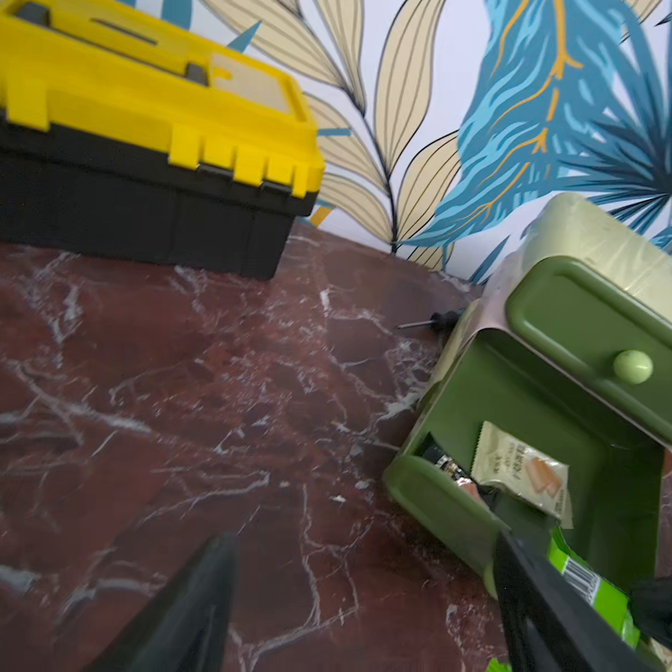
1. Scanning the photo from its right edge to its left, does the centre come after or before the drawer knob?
after
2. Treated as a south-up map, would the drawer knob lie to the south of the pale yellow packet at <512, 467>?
yes
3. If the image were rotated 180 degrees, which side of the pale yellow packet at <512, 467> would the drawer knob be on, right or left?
left
